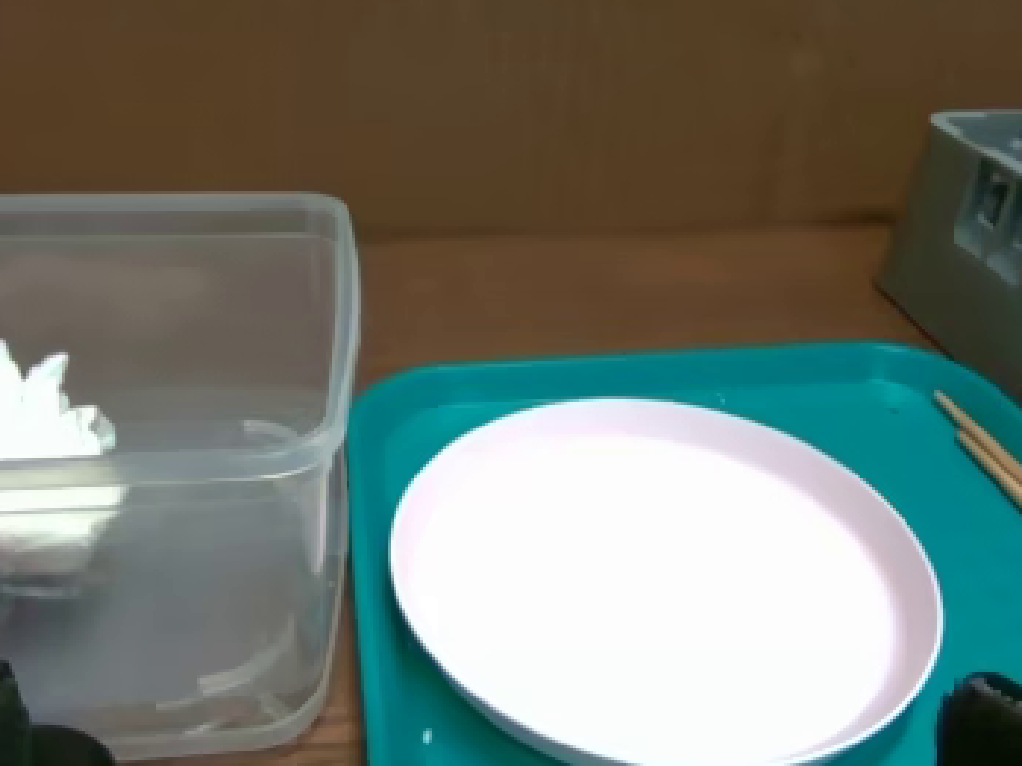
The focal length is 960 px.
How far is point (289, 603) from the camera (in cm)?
26.0
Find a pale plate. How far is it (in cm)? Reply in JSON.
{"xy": [671, 594], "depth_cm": 33.7}
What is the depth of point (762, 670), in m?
0.308
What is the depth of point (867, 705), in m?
0.293
